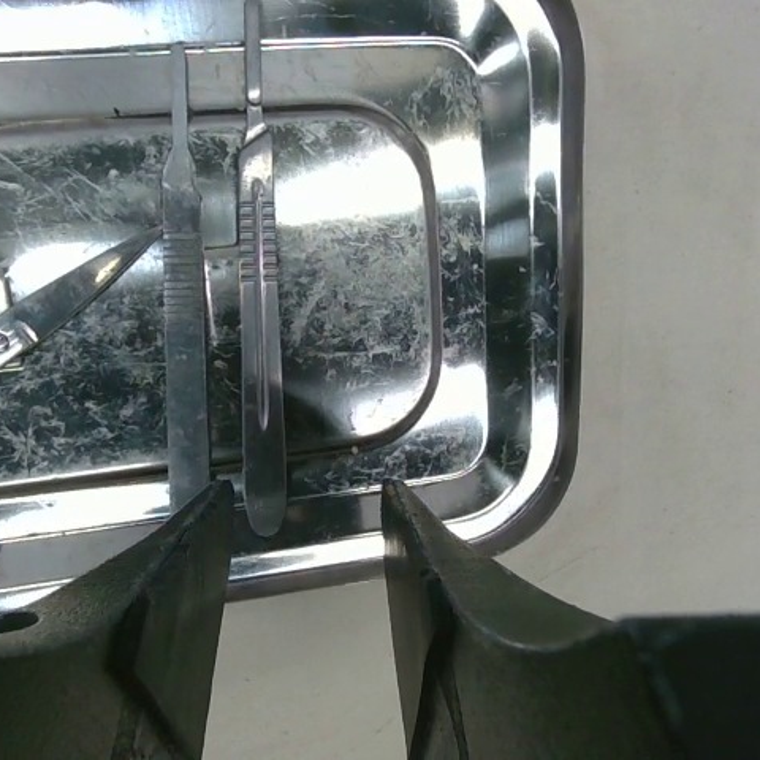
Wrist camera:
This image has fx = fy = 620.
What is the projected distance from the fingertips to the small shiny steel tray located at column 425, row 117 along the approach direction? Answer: 79mm
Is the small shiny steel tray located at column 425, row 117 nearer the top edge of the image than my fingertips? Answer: Yes
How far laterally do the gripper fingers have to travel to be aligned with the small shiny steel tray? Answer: Right 30mm
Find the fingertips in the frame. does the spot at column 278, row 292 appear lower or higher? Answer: Higher
